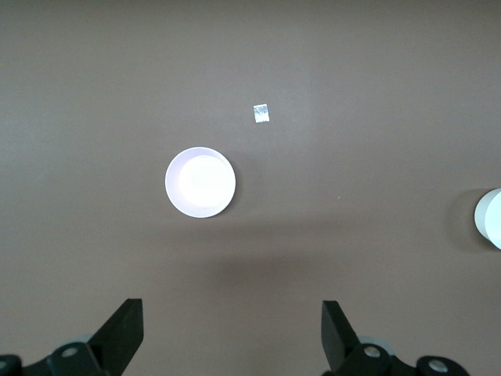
forward distance from the fingertips along the tool axis to the small pale scrap: 0.385 metres
finger alignment to the small pale scrap: right: 0.025 metres and up: 0.162 metres
